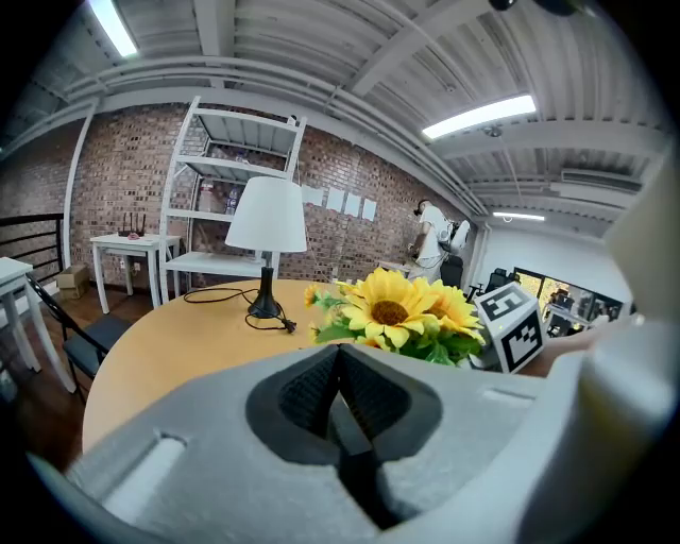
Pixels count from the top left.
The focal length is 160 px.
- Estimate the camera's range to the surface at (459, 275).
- 2.21 m
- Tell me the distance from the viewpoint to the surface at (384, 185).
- 2.28 m
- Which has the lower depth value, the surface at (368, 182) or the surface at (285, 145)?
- the surface at (285, 145)
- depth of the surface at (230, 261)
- 1.33 m
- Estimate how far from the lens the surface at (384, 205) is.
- 2.37 m
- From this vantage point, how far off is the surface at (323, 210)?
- 1.98 m
